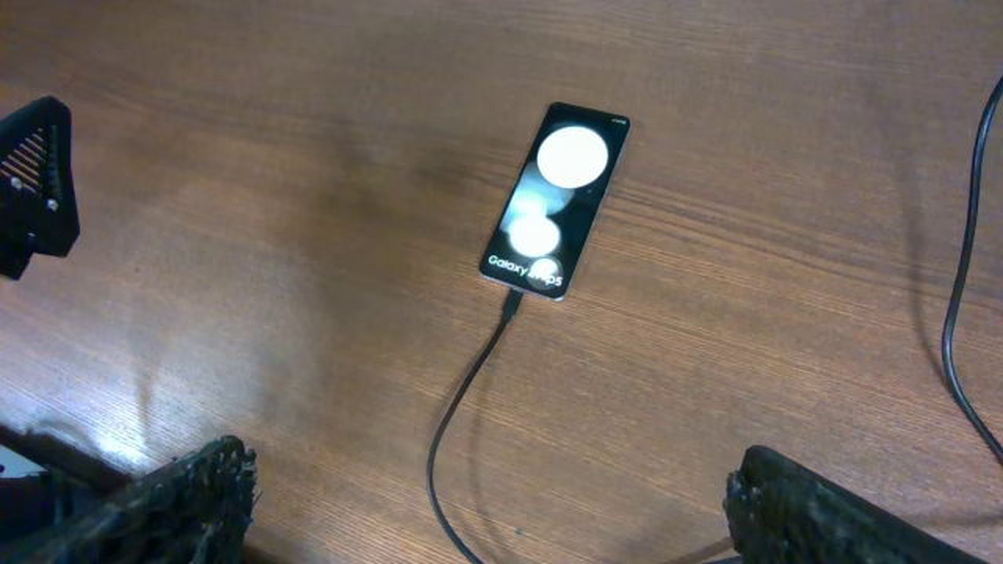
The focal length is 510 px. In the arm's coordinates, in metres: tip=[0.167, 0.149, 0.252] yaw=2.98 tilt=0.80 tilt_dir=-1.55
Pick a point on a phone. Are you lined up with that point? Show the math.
Phone: pixel (555, 199)
Where the gripper would land, going straight down: (570, 469)
Gap right in the image ≈ -0.003 m
Gap up in the image ≈ 0.203 m
Image right, in the arm's axes = (cos(yaw), sin(yaw)) = (cos(2.98), sin(2.98)) = (-0.987, 0.161)
Image up, in the arm's axes = (-sin(yaw), cos(yaw)) = (-0.161, -0.987)
Move = gap right * image right + gap up * image up = -0.003 * (-0.987, 0.161) + 0.203 * (-0.161, -0.987) = (-0.030, -0.201) m
Goal = tip + move = (0.167, 0.149) + (-0.030, -0.201) = (0.137, -0.052) m
Length of the move = sqrt((-0.030)^2 + (-0.201)^2) = 0.203 m
Lined up (within 0.02 m)? 0.203 >= 0.02, so no
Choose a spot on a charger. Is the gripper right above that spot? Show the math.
Charger: pixel (511, 306)
Where the gripper would land, going straight down: (570, 469)
Gap right in the image ≈ -0.039 m
Gap up in the image ≈ 0.116 m
Image right, in the arm's axes = (cos(yaw), sin(yaw)) = (cos(2.98), sin(2.98)) = (-0.987, 0.161)
Image up, in the arm's axes = (-sin(yaw), cos(yaw)) = (-0.161, -0.987)
Move = gap right * image right + gap up * image up = -0.039 * (-0.987, 0.161) + 0.116 * (-0.161, -0.987) = (0.020, -0.121) m
Goal = tip + move = (0.167, 0.149) + (0.020, -0.121) = (0.187, 0.028) m
Length of the move = sqrt(0.020^2 + (-0.121)^2) = 0.123 m
Lined up (within 0.02 m)? 0.123 >= 0.02, so no
